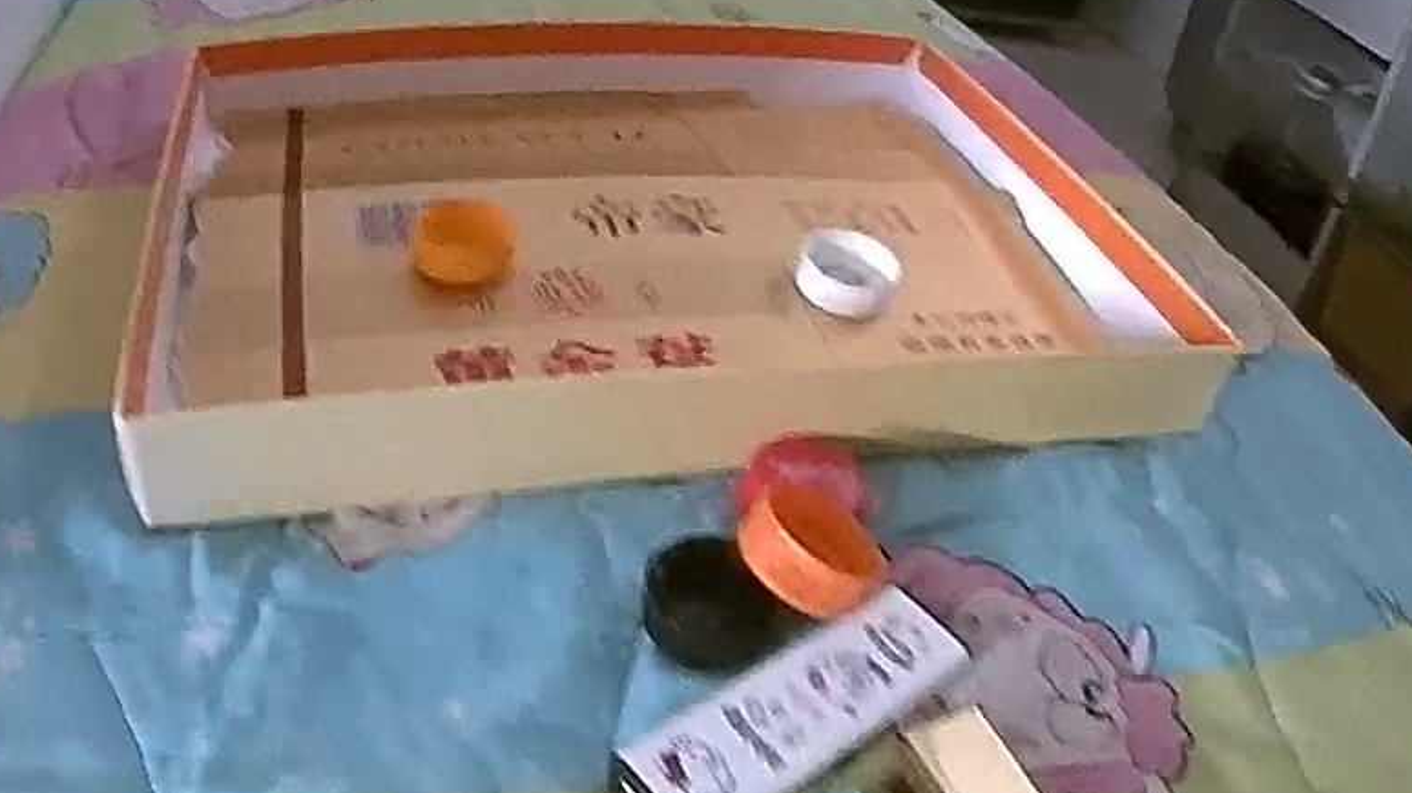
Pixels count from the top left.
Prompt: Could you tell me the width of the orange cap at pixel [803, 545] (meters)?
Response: 0.030 m.

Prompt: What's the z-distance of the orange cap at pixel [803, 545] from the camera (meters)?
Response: 0.226 m.

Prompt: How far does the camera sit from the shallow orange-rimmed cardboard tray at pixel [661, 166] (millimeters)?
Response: 374 mm.

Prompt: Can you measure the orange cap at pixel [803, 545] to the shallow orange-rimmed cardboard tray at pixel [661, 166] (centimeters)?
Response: 20.1 cm.

